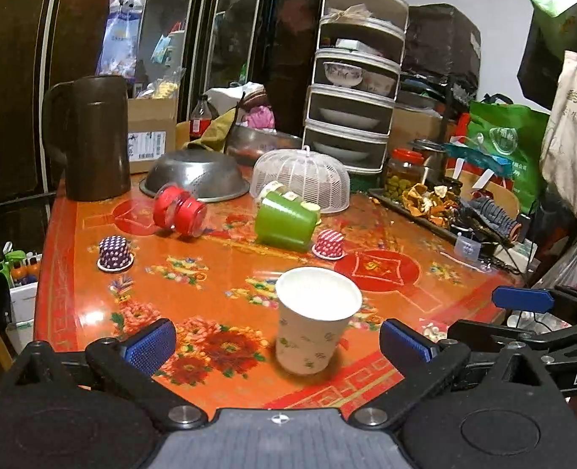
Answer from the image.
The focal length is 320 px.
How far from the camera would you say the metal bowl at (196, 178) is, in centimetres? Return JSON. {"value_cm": 61.2}
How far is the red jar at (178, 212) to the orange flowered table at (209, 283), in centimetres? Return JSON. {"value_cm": 12.9}
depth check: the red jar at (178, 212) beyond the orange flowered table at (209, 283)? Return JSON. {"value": true}
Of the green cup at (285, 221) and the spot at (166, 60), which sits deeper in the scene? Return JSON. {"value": "spot at (166, 60)"}
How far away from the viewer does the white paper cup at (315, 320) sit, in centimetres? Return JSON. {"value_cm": 22.5}
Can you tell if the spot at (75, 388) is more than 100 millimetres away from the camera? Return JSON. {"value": false}
